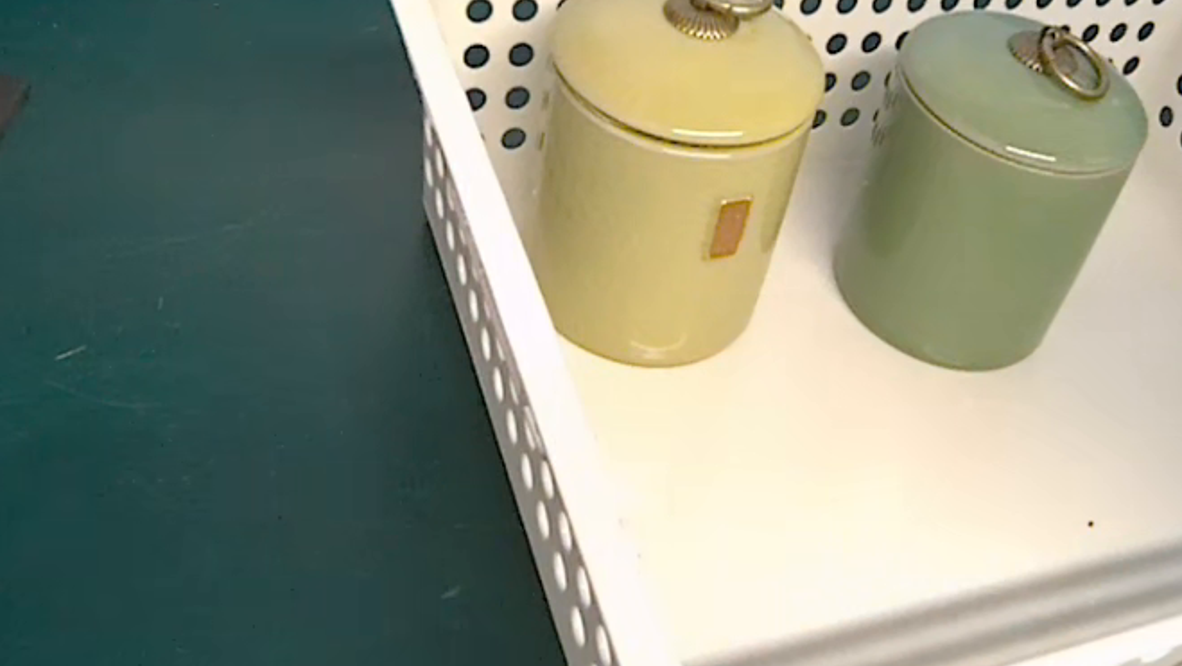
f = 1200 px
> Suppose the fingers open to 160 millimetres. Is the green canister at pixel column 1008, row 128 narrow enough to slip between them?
Yes
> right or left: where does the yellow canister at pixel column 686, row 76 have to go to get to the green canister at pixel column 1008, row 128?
right
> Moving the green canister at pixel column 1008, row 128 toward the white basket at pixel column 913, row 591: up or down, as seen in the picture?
down
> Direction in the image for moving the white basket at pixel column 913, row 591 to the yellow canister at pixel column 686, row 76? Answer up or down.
up
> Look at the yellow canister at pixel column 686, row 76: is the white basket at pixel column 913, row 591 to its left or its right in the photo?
right
